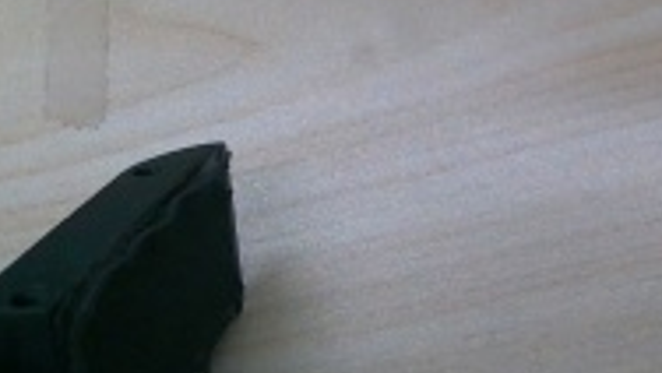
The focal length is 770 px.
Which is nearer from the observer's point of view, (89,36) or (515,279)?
(515,279)

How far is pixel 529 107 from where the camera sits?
0.111 meters

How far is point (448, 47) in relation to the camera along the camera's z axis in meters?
0.118

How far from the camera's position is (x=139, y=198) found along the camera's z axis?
0.273ft

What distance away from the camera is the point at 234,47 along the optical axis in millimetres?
125

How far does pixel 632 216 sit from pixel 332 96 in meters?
0.048

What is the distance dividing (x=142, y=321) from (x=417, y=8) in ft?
0.228

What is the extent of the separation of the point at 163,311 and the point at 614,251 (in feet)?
0.189

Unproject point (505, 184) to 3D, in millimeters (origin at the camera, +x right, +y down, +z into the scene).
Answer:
(25, 0, 107)

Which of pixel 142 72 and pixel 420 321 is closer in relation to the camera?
pixel 420 321

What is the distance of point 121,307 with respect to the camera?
2.88 inches

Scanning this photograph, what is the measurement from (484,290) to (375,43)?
44 millimetres

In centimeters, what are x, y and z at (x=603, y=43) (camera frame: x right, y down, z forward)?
(4.3, -2.2, 11.3)

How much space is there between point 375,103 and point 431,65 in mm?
11

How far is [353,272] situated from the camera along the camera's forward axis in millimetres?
105

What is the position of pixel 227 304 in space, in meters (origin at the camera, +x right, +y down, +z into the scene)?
(-0.012, 0.014, 0.098)

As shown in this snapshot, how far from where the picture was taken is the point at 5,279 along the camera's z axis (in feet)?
0.236

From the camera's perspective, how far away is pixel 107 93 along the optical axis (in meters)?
0.125

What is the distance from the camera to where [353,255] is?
106mm
